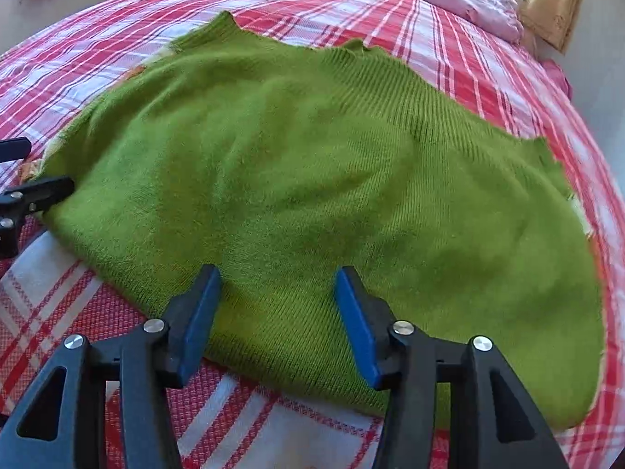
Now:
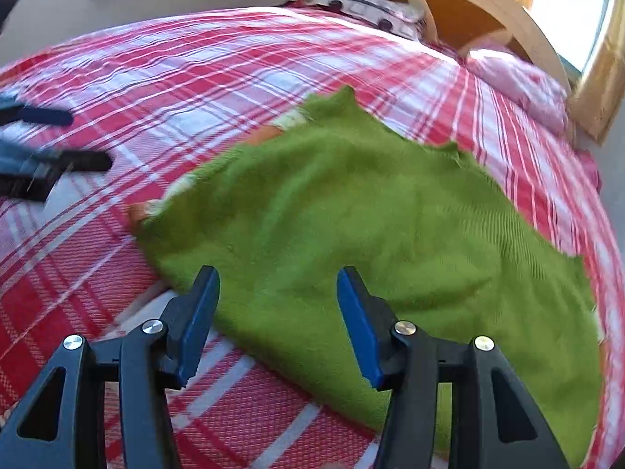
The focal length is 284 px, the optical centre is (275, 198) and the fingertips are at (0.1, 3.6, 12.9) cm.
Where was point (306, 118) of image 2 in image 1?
[174, 50]
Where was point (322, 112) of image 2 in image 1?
[193, 40]
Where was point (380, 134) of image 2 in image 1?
[258, 45]
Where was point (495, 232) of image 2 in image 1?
[401, 112]
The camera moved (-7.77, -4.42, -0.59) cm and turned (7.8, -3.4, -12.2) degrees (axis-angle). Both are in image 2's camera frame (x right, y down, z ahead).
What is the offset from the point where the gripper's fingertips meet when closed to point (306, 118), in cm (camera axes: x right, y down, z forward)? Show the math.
In image 1: (174, 50)
Lens distortion: too large to triangulate
Depth ≈ 24.8 cm
Right of the camera ≈ 2.8 cm
Down from the camera ≈ -7.2 cm
From the fingertips = (right, down, depth) - fingertips = (2.8, -7.2, 24.8) - (0.1, 3.6, 12.9) = (2.7, -10.8, 11.9) cm
Would closing now pinch that exact spot? no
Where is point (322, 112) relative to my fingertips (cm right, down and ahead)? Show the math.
In image 1: (193, 40)
Lens distortion: too large to triangulate
Depth ≈ 25.6 cm
Right of the camera ≈ 4.5 cm
Down from the camera ≈ -8.1 cm
From the fingertips = (right, down, depth) - fingertips = (4.5, -8.1, 25.6) - (0.1, 3.6, 12.9) = (4.4, -11.7, 12.7) cm
Would closing now pinch that exact spot? no
